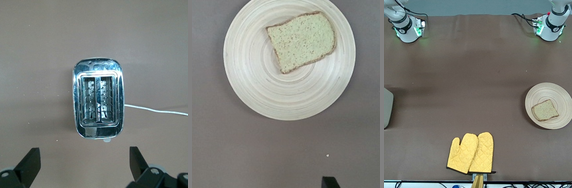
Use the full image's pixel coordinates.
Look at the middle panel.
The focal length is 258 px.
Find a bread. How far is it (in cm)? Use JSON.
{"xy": [302, 40], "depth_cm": 59.0}
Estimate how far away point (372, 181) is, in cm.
68.2
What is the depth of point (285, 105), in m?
0.625
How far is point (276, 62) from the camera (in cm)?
62.8
